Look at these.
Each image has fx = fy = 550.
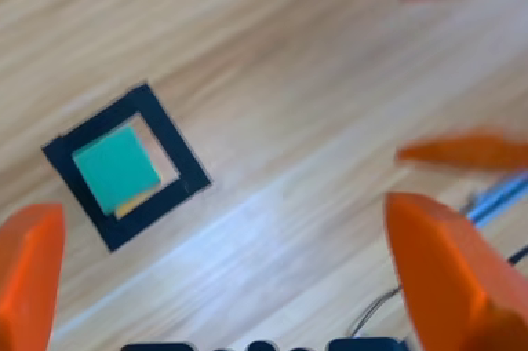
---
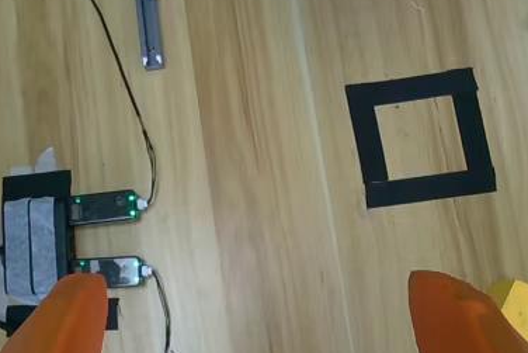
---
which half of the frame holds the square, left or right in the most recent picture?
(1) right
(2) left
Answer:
(1)
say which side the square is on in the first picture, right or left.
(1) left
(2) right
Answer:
(1)
